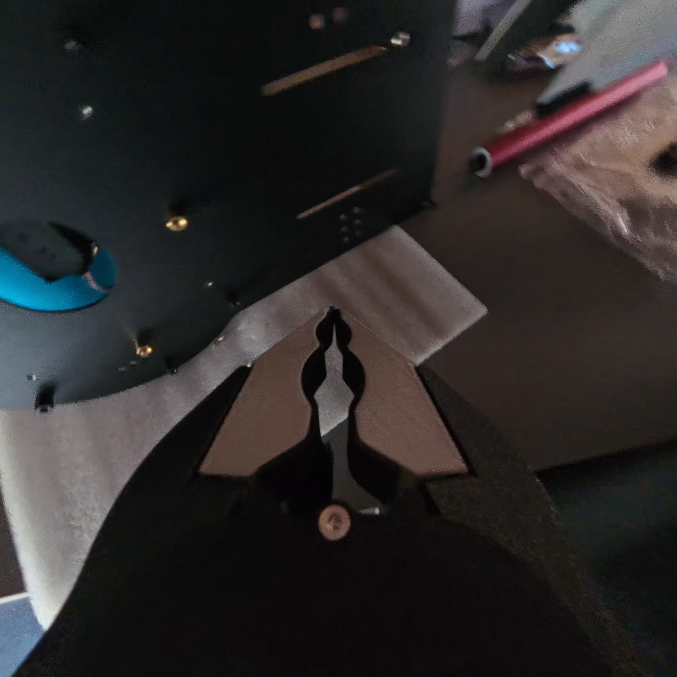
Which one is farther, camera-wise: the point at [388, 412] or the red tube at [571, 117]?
the red tube at [571, 117]
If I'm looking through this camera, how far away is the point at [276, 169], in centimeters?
13.2 centimeters
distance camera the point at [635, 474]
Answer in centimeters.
13.5 centimeters
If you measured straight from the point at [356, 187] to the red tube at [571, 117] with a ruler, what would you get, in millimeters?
177 millimeters
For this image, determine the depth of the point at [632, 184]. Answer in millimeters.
193 millimeters
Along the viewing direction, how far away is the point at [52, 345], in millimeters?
129 millimeters
